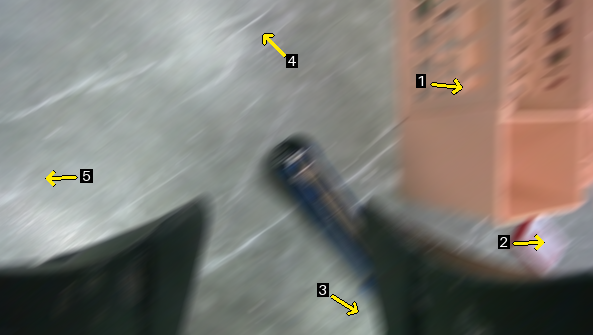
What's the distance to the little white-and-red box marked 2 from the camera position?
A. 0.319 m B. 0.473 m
A.
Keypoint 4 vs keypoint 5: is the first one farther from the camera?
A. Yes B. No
A.
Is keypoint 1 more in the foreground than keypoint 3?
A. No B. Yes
B.
